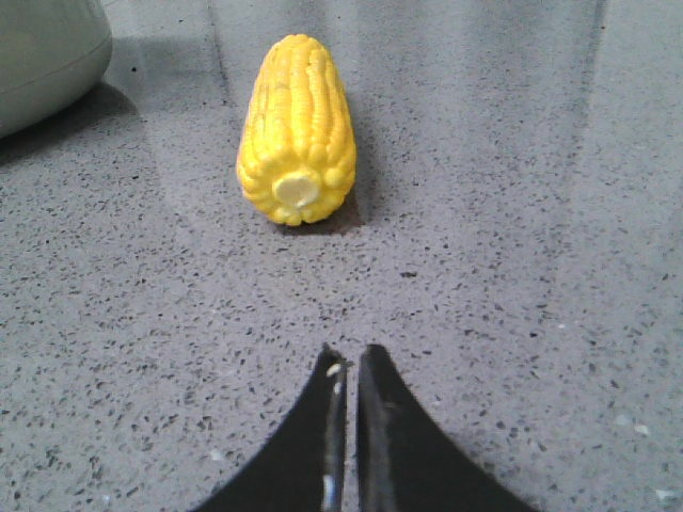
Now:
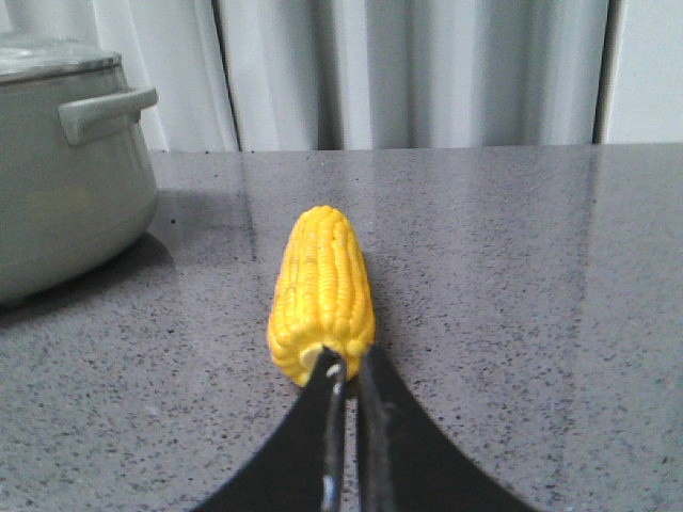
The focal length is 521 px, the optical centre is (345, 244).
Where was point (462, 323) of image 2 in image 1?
[453, 157]
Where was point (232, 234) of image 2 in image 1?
[199, 79]
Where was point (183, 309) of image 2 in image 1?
[147, 156]
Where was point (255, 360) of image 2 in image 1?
[228, 201]
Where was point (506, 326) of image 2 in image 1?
[500, 157]
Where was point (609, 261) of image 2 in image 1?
[617, 88]
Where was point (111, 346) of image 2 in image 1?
[71, 193]
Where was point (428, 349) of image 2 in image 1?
[415, 183]
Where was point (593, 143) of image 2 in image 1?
out of view
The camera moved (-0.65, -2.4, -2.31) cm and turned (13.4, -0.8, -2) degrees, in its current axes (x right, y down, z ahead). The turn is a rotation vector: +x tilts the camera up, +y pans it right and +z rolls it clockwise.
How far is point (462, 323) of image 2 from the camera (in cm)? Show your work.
Match in image 1: (453, 157)
Lens distortion: small
With the camera's turn undone = (453, 157) rotated by (-13.4, 0.8, 2) degrees = (460, 284)
Disparity in y = 284 - 323 = -39 px
Pixels from centre = 284 - 244 = 40 px
Depth = (focal length * move down - pixels from centre * move ahead) / disparity = (521 * (-2.4) - 40 * (-2.31)) / (-39) = (-1250.4 - (-92.4)) / (-39) = -1158 / (-39) = 29.7 cm
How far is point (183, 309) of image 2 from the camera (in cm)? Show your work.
Match in image 1: (147, 156)
Lens distortion: small
With the camera's turn undone = (147, 156) rotated by (-13.4, 0.8, 2) degrees = (159, 272)
Disparity in y = 272 - 309 = -37 px
Pixels from centre = 272 - 244 = 28 px
Depth = (focal length * move down - pixels from centre * move ahead) / disparity = (521 * (-2.4) - 28 * (-2.31)) / (-37) = (-1250.4 - (-64.68)) / (-37) = -1185.72 / (-37) = 32.0 cm
